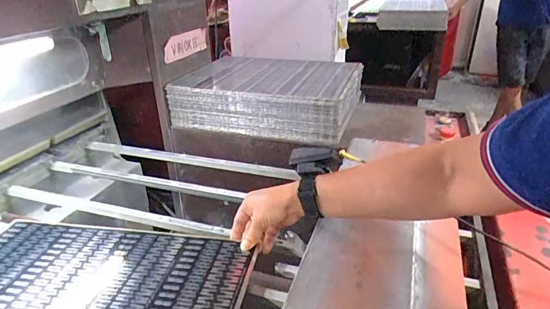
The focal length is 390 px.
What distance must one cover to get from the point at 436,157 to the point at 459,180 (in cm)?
3.6

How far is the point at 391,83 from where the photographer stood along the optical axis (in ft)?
7.856

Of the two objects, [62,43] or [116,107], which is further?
[116,107]

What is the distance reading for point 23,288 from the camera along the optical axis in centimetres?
52.8

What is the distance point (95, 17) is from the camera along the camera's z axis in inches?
32.29

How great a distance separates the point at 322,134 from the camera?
867 millimetres

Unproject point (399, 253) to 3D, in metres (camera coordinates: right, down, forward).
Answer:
(0.158, 0.125, 0.489)

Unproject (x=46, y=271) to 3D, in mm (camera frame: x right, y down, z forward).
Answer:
(-327, 168, 552)

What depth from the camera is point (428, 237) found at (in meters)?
0.517

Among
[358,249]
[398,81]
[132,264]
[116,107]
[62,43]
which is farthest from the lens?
[398,81]

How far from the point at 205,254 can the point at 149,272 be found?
3.11 inches

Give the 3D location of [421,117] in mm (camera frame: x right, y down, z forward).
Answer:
(413, -103, 1085)

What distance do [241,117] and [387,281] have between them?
1.882ft

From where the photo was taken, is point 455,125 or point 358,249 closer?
point 358,249

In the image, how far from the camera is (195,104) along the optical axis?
977 millimetres

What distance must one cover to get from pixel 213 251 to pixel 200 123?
1.624 feet

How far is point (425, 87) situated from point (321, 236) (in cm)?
216.5

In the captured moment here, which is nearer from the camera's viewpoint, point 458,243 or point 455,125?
point 458,243

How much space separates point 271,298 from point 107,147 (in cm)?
66.4

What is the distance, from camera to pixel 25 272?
1.823ft

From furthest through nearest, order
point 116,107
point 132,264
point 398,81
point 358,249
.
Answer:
point 398,81 > point 116,107 > point 132,264 > point 358,249

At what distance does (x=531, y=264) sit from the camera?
528mm

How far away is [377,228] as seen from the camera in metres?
0.533
